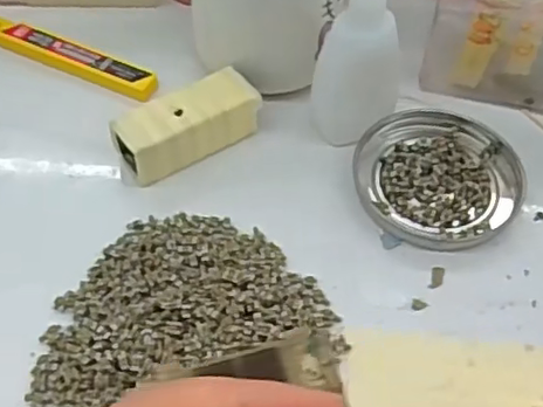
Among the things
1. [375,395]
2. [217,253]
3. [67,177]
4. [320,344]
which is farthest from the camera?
[67,177]

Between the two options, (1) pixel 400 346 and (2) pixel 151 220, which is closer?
(1) pixel 400 346

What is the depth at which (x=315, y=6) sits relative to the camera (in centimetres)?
32.7

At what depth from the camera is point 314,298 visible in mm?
292

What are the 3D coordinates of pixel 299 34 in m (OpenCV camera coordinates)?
(0.013, -0.081, 0.334)

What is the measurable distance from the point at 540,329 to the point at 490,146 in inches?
3.85

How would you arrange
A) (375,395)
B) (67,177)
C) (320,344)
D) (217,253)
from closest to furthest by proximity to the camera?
(320,344) < (375,395) < (217,253) < (67,177)

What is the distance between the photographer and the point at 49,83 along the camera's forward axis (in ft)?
1.243

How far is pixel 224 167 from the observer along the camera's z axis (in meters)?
0.339

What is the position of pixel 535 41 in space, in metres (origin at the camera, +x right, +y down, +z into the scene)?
(0.128, -0.079, 0.333)

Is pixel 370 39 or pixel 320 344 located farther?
pixel 370 39

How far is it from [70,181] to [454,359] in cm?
18.9

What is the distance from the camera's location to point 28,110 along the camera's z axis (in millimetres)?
365

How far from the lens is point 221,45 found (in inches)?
13.89

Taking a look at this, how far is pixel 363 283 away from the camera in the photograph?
301mm

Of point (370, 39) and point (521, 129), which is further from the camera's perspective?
point (521, 129)

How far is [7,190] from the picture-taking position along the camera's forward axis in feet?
1.078

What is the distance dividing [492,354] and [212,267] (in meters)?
0.120

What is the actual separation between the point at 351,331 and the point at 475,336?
5.1 cm

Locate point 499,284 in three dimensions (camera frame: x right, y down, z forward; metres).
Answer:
(0.099, 0.035, 0.302)

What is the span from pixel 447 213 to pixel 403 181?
1.02 inches

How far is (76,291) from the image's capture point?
0.970 feet

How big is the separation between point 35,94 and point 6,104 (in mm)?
15
